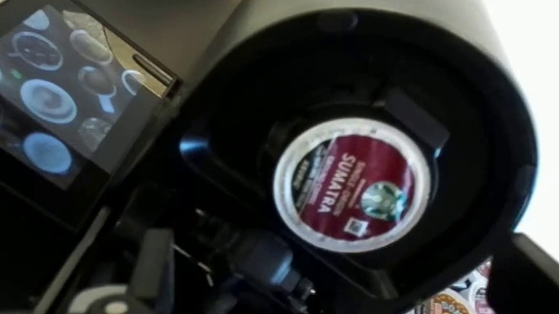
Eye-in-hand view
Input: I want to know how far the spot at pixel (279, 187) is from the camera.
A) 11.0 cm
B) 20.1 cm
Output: B)
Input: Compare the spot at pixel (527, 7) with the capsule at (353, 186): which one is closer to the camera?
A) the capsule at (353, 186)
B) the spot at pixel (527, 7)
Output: A)
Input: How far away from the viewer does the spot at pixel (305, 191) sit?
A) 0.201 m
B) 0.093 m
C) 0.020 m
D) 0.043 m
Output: A)
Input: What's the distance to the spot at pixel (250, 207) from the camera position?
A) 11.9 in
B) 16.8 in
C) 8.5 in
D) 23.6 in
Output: C)
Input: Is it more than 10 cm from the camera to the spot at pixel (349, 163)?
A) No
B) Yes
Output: B)
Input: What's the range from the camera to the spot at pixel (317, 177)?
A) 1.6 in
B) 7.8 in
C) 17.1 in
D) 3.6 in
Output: B)
